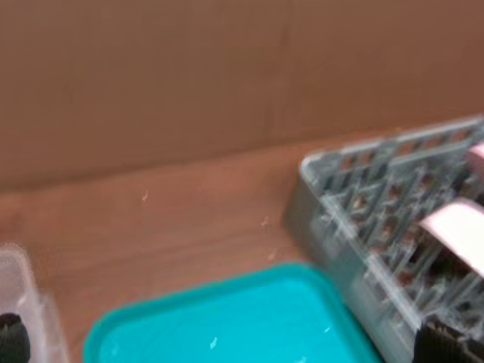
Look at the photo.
Query: Approach-axis distance from fingertips to the bare tray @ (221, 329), please.
Result: 28.4 cm
